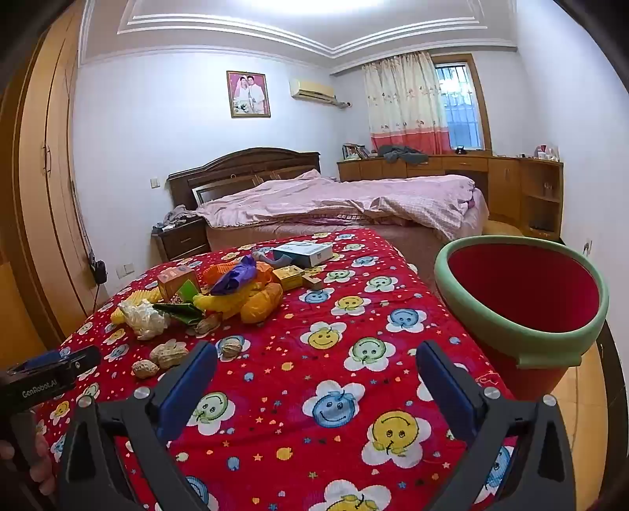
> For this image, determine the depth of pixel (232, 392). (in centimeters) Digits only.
15.3
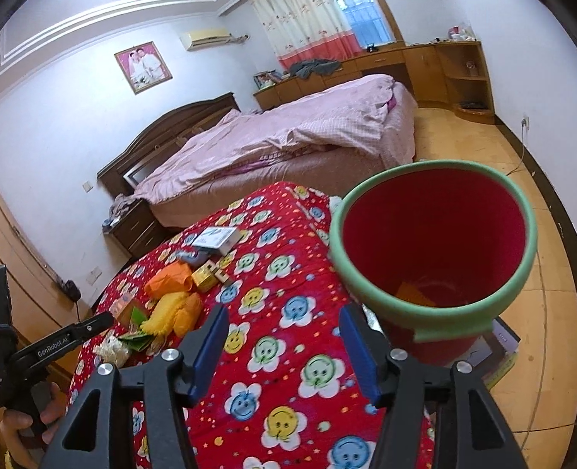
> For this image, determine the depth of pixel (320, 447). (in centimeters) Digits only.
11.4
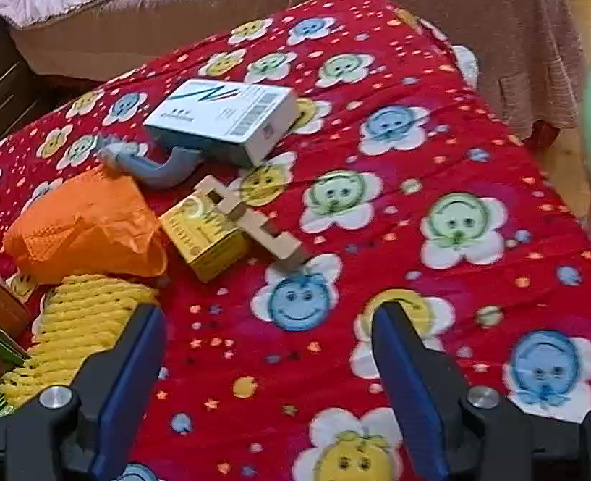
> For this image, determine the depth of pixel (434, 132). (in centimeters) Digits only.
21.1
